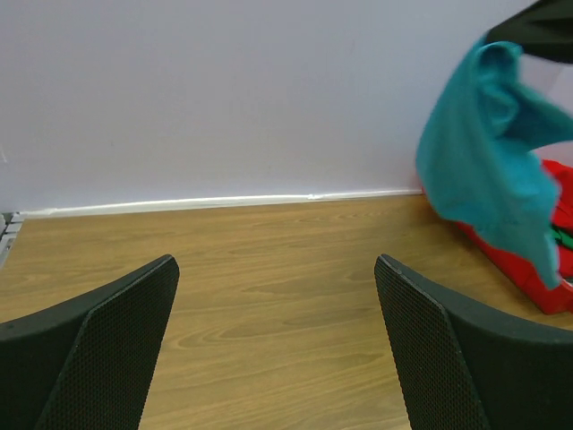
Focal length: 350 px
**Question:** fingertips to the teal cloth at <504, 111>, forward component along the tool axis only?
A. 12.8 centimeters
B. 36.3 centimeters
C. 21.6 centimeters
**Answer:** C

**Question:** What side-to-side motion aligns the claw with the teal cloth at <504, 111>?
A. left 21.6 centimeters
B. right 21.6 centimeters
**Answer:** B

